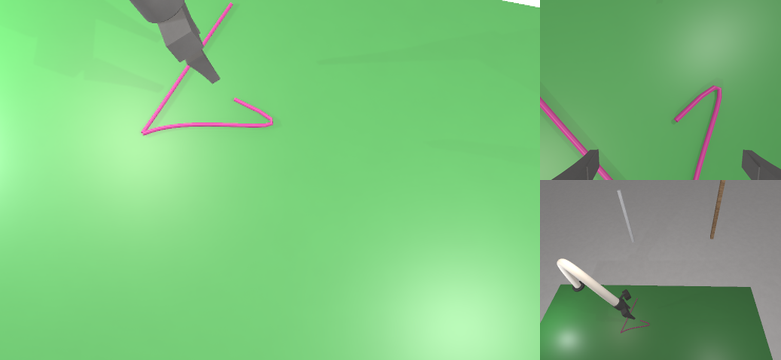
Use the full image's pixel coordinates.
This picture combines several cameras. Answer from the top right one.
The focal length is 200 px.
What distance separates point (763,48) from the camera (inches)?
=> 11 inches or so.
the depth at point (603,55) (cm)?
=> I'd estimate 21 centimeters.
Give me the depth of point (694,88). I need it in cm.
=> 24 centimeters.
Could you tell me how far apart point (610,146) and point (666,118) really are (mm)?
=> Straight line: 65 millimeters.
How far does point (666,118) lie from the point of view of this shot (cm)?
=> It's about 22 centimeters away.
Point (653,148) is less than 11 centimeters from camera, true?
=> no
